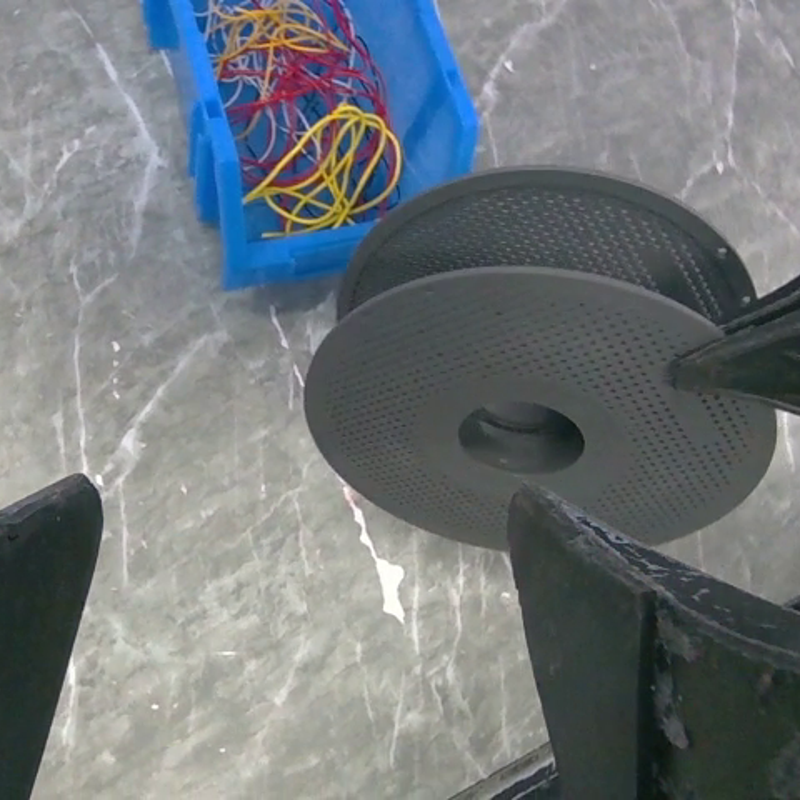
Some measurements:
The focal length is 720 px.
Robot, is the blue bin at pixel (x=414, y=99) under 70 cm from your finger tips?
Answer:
Yes
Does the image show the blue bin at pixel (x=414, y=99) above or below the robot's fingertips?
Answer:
Above
